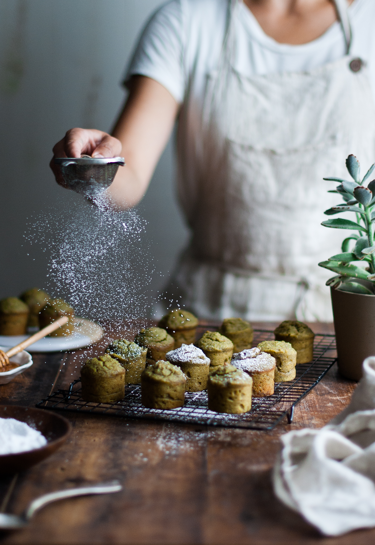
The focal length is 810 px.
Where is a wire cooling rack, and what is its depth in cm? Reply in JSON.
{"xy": [197, 399], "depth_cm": 90.3}
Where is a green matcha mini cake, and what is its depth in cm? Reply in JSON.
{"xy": [102, 380], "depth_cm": 87.2}
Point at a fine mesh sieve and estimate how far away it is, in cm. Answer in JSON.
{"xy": [89, 173], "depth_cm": 90.5}
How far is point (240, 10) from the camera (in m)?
1.35
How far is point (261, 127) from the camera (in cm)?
132.8
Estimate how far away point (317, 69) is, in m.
1.30
